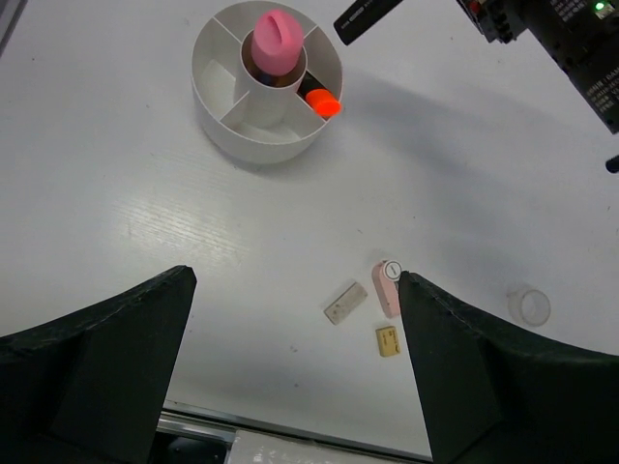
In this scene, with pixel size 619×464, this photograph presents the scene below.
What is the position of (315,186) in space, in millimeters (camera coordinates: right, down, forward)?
(7, -60, 462)

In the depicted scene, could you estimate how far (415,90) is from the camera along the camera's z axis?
511mm

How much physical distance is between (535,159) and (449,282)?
234 mm

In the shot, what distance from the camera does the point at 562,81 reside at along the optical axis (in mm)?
577

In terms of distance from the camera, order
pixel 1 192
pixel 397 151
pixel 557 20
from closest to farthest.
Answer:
pixel 557 20 → pixel 1 192 → pixel 397 151

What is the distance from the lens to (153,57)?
43.0 cm

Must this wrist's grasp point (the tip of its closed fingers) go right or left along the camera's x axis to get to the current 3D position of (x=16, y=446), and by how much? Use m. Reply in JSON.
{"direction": "left", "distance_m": 0.045}

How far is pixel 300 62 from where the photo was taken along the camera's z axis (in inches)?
13.53

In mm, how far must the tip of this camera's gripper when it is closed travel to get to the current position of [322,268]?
305

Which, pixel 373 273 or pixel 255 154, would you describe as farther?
pixel 373 273

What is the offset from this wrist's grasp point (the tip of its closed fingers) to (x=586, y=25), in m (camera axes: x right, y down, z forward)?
(0.169, -0.140, 0.072)

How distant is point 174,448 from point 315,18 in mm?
529

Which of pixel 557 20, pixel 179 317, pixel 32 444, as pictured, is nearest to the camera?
pixel 32 444

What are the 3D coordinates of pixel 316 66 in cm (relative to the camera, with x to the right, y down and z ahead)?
(0.7, -17.6, 39.4)

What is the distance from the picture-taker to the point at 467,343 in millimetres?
85

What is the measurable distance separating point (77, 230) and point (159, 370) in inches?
13.32

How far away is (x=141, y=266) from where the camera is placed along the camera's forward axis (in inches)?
15.90

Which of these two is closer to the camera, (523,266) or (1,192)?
(1,192)

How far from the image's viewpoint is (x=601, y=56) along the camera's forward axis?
220mm

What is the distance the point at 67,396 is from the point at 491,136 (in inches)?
22.76

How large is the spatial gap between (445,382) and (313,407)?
37.1cm

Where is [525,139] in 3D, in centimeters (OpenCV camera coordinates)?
(31.4, -13.9, 54.8)

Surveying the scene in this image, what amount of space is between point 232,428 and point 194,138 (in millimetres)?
323

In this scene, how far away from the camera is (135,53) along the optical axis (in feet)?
1.397

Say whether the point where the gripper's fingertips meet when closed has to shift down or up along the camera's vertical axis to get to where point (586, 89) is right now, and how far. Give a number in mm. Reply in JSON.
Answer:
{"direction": "up", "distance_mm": 107}

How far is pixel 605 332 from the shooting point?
54.4cm
